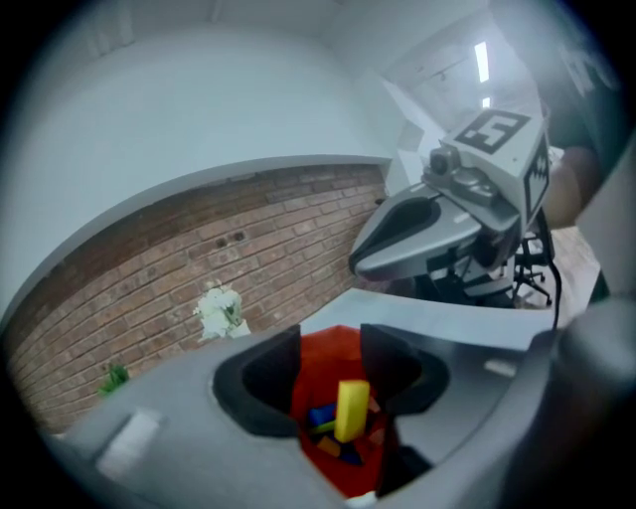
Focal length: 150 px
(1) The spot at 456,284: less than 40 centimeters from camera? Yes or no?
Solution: no
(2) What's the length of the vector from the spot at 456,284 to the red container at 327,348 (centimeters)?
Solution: Estimated: 112.2 centimeters.
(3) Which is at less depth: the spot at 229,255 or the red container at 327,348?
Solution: The red container at 327,348, I think.
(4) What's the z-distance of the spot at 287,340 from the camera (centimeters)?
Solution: Roughly 7.4 centimeters from the viewpoint.
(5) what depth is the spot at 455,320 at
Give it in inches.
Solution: Roughly 12.6 inches from the viewpoint.
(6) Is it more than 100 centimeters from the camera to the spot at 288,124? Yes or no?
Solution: no
